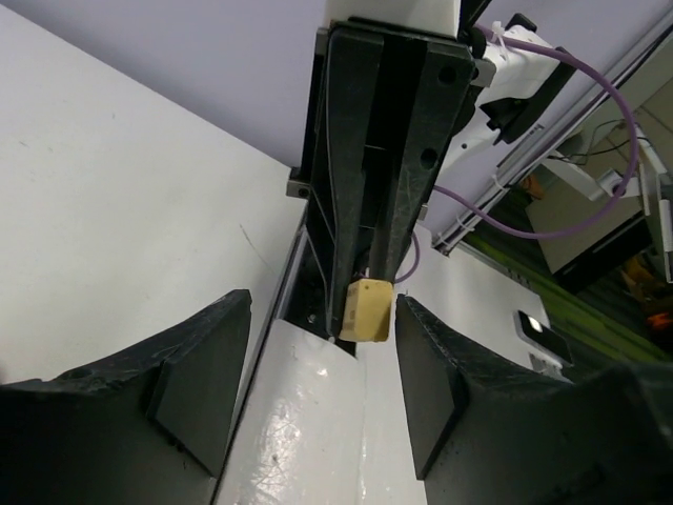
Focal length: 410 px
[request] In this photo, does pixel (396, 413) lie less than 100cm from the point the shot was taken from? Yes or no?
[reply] Yes
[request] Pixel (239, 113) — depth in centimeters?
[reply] 77.7
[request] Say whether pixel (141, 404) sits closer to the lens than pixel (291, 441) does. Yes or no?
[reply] Yes
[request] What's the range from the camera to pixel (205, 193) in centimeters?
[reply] 63.3
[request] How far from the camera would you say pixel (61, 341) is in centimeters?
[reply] 39.7
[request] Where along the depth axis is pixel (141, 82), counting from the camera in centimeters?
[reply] 76.0
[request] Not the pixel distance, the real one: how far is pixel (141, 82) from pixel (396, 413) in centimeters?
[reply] 72.4
